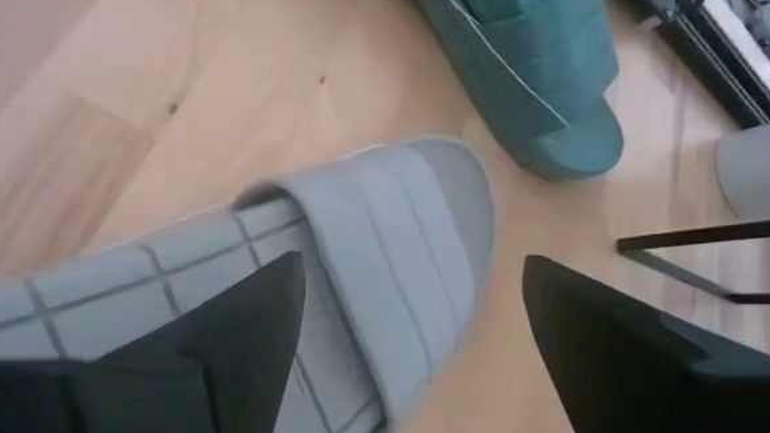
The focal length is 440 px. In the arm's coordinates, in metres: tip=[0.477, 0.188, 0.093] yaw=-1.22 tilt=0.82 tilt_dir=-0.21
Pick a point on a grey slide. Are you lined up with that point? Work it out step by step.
Grey slide: pixel (383, 215)
Spot straight below the gripper: (346, 299)
Offset right in the image ≈ 0.015 m
Offset up in the image ≈ 0.032 m
Image right, in the arm's axes = (cos(yaw), sin(yaw)) = (cos(-1.22), sin(-1.22)) = (0.344, -0.939)
Image up, in the arm's axes = (-sin(yaw), cos(yaw)) = (0.939, 0.344)
Move = offset right × image right + offset up × image up = 0.015 × (0.344, -0.939) + 0.032 × (0.939, 0.344) = (0.035, -0.003) m
Target = tip + move = (0.477, 0.188) + (0.035, -0.003) = (0.512, 0.185) m
Distance to move = √(0.035² + (-0.003)²) = 0.035 m
Lined up (within 0.02 m)? 0.035 ≥ 0.02, so no
